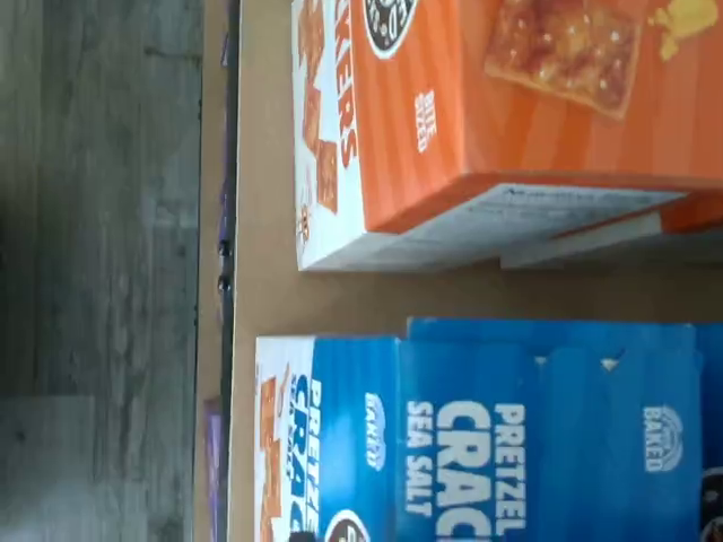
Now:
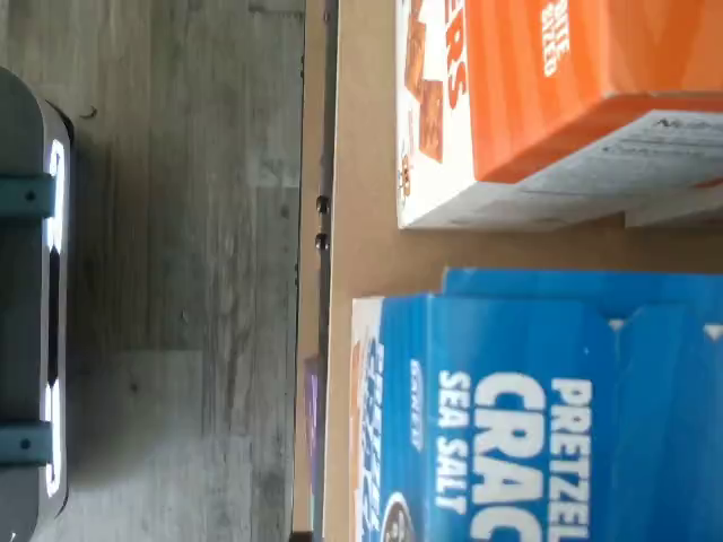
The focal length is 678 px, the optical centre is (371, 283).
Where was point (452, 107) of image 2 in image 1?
[345, 167]
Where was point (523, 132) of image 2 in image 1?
[404, 195]
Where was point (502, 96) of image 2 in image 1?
[386, 163]
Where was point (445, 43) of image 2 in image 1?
[338, 110]
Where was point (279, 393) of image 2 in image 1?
[177, 436]
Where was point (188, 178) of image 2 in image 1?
[79, 217]
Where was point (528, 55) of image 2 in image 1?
[405, 132]
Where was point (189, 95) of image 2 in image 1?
[81, 133]
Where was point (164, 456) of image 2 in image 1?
[52, 507]
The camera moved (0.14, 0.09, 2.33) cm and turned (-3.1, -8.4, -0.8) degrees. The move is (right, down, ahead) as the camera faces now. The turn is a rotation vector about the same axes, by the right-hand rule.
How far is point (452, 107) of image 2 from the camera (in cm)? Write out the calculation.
Same point in image 1: (345, 167)
Lens distortion: small
With the camera's turn undone = (345, 167) rotated by (3.1, 8.4, 0.8) degrees = (447, 128)
Disparity in y = 128 - 107 = 21 px
Pixels from centre = 128 - 283 = -155 px
Depth = (focal length * move down - pixels from centre * move ahead) / disparity = (678 * 0.09 - (-155) * 2.33) / 21 = (61.02 - (-361.15)) / 21 = 422.17 / 21 = 20.1 cm
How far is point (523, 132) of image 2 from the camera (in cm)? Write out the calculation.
Same point in image 1: (404, 195)
Lens distortion: small
With the camera's turn undone = (404, 195) rotated by (3.1, 8.4, 0.8) degrees = (507, 157)
Disparity in y = 157 - 132 = 25 px
Pixels from centre = 157 - 283 = -126 px
Depth = (focal length * move down - pixels from centre * move ahead) / disparity = (678 * 0.09 - (-126) * 2.33) / 25 = (61.02 - (-293.58)) / 25 = 354.6 / 25 = 14.2 cm
